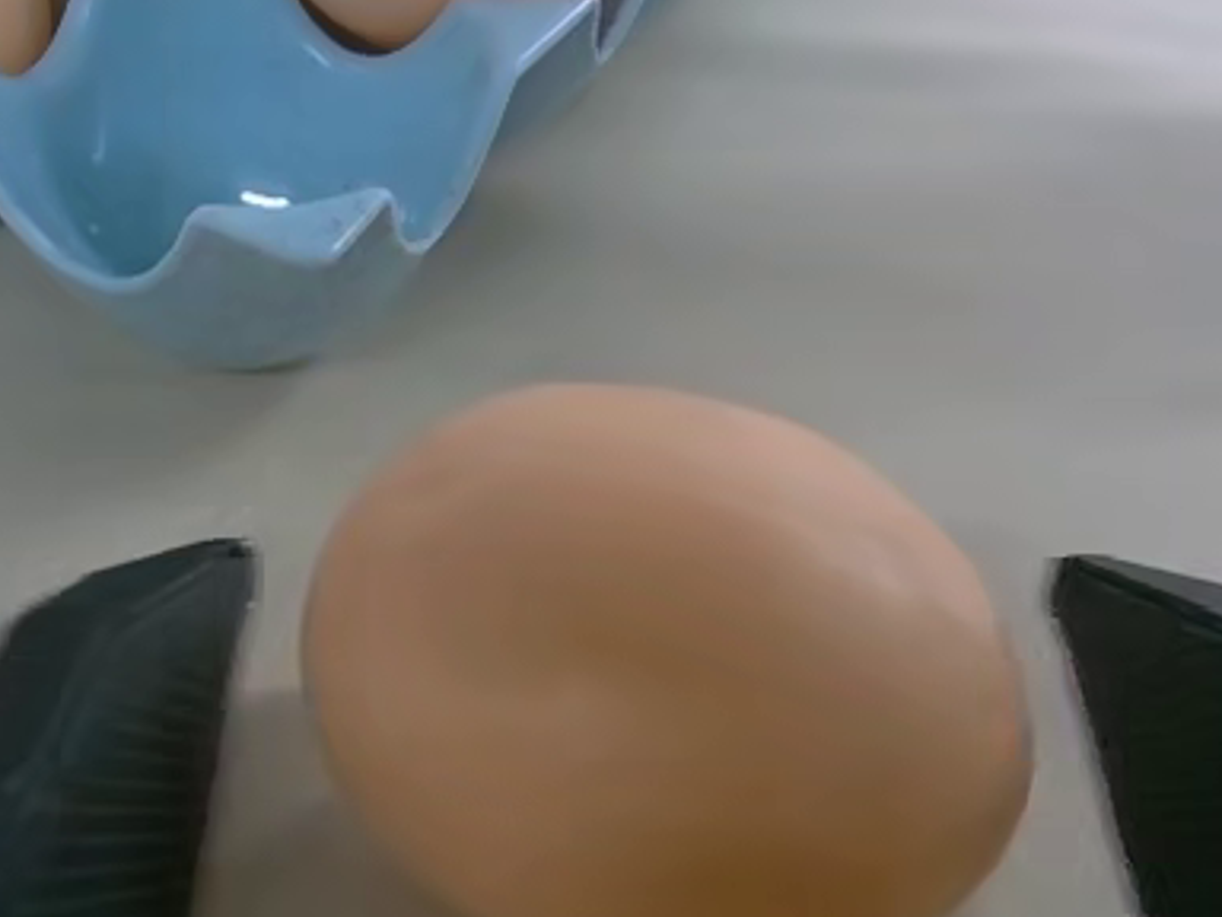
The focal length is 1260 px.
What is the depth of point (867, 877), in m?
0.080
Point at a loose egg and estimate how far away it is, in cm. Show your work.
Location: (666, 676)
Edges: (337, 522), (1001, 854)
Apparent size = sqrt((1001 - 337)**2 + (854 - 522)**2) = 742 px
True size ~ 5.1 cm
Depth = focal length * true size / apparent size = 1260 * 5.1 / 742 = 8.7 cm
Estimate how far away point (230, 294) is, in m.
0.124
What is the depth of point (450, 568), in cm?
8.4
